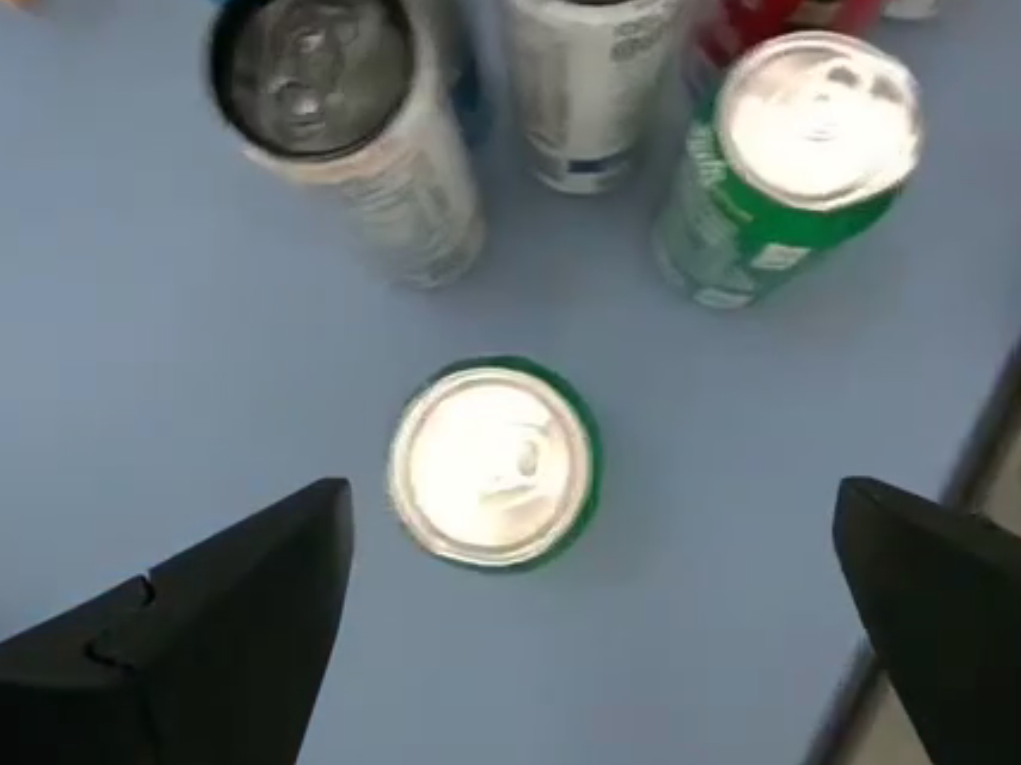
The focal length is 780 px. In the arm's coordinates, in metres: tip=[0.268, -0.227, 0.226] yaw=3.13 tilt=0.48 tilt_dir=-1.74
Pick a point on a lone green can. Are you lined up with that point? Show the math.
Lone green can: at (496, 464)
Spot straight below the gripper: (531, 494)
Gap right in the image: about -0.009 m
Gap up in the image: about 0.008 m
Image right, in the arm's axes = (cos(yaw), sin(yaw)) = (cos(3.13), sin(3.13)) = (-1.000, 0.012)
Image up, in the arm's axes = (-sin(yaw), cos(yaw)) = (-0.012, -1.000)
Move = gap right * image right + gap up * image up = -0.009 * (-1.000, 0.012) + 0.008 * (-0.012, -1.000) = (0.009, -0.008) m
Target = tip + move = (0.268, -0.227) + (0.009, -0.008) = (0.277, -0.235) m
Distance to move = sqrt(0.009^2 + (-0.008)^2) = 0.012 m
Lined up (within 0.02 m)? 0.012 < 0.02, so yes
